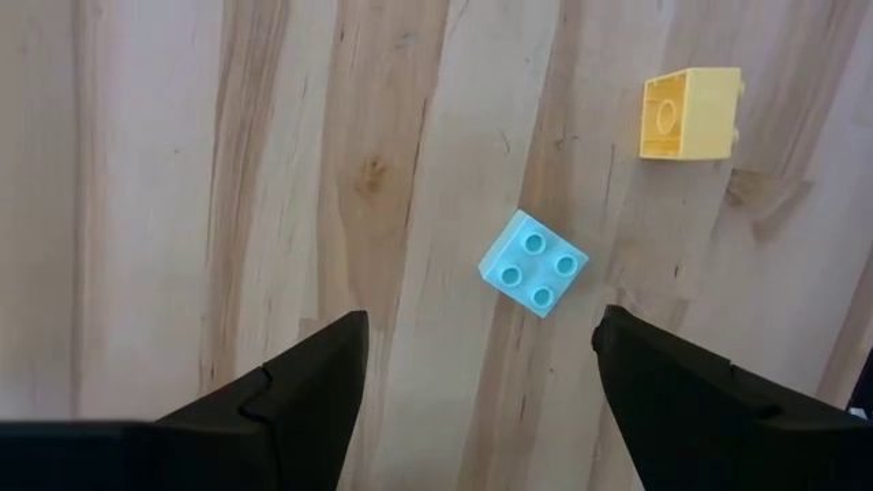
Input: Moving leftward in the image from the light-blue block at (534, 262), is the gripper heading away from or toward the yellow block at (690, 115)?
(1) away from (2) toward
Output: (1) away from
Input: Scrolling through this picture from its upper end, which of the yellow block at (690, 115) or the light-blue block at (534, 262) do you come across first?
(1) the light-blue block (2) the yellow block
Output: (2) the yellow block
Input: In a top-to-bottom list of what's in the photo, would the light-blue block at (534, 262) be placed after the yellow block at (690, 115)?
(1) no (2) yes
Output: (2) yes
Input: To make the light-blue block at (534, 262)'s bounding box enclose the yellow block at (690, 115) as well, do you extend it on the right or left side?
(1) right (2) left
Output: (1) right
